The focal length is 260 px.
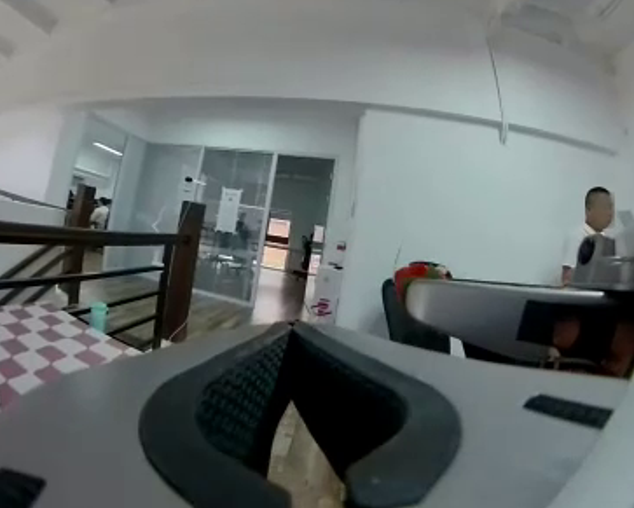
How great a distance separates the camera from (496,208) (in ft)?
5.47

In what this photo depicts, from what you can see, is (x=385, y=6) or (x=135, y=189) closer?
(x=385, y=6)

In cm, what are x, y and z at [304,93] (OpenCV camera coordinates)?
(-7.2, -116.5, 167.5)

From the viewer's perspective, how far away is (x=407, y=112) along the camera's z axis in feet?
5.50

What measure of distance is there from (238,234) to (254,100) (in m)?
2.38

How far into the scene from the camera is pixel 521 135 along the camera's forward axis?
161.2cm

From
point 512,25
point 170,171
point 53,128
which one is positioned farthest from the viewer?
point 170,171

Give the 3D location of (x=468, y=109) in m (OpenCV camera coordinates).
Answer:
(1.135, -0.993, 1.590)

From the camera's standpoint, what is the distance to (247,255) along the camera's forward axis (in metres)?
3.85

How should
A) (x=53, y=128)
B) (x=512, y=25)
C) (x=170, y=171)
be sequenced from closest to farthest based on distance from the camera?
(x=512, y=25) → (x=53, y=128) → (x=170, y=171)

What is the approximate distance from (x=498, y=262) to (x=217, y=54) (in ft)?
9.05

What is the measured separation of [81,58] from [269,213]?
3.34m

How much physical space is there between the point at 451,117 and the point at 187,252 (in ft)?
7.28

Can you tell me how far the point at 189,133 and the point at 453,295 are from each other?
14.676 ft

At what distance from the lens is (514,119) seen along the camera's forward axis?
1.56 meters

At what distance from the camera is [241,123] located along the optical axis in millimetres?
3403

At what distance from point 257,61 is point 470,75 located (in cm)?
170.6

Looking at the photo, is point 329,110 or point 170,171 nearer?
point 329,110

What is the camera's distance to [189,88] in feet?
5.73

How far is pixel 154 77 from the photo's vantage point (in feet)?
5.82

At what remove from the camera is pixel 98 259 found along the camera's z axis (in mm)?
3424

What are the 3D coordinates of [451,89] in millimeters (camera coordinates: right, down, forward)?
(1031, -1157, 1597)

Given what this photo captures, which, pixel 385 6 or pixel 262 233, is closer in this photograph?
pixel 385 6
